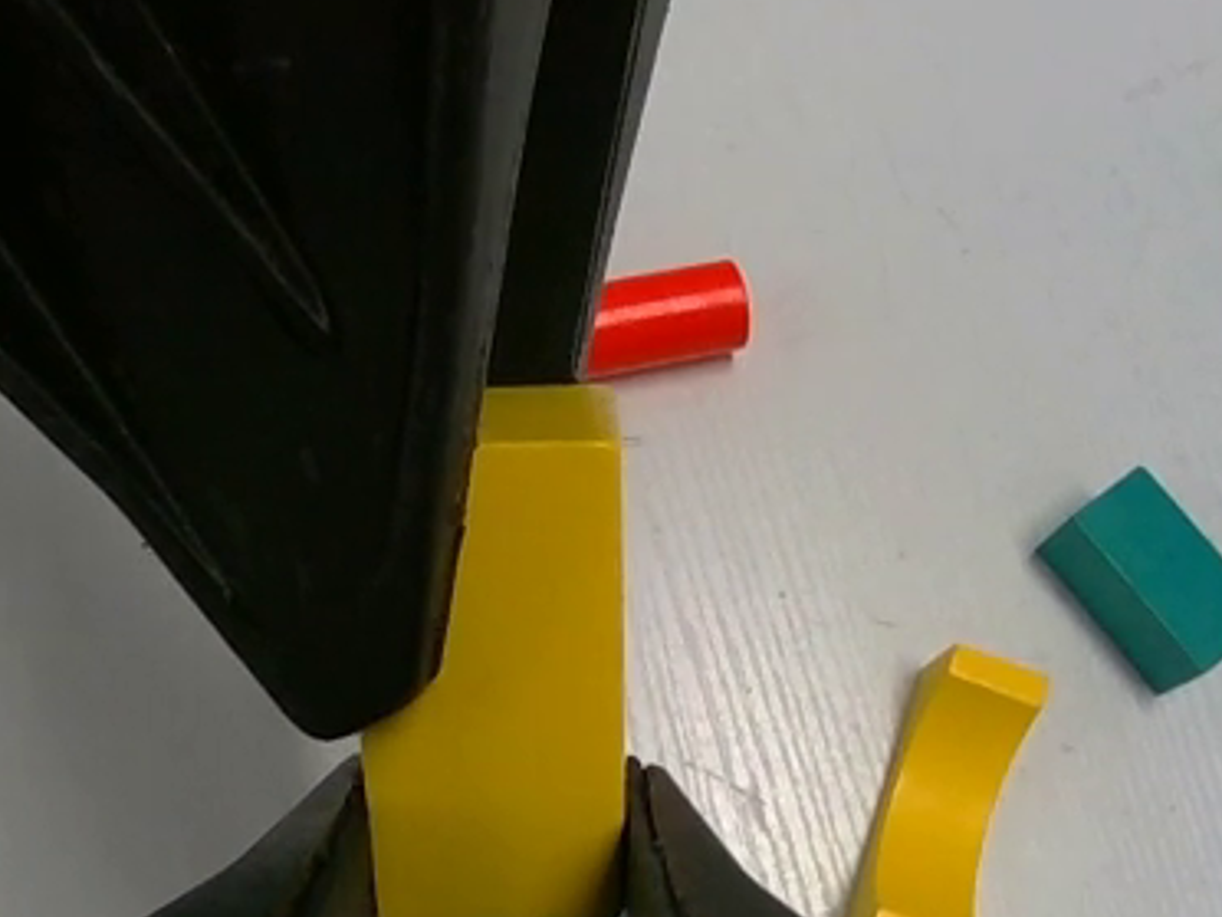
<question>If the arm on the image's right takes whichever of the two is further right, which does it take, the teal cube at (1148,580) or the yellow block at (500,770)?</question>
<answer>the teal cube</answer>
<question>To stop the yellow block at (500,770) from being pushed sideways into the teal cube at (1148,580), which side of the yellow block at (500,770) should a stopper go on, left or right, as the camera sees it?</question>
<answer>right</answer>
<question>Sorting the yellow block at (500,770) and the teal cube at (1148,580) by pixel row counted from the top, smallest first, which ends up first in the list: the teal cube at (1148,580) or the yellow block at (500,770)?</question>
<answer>the teal cube</answer>
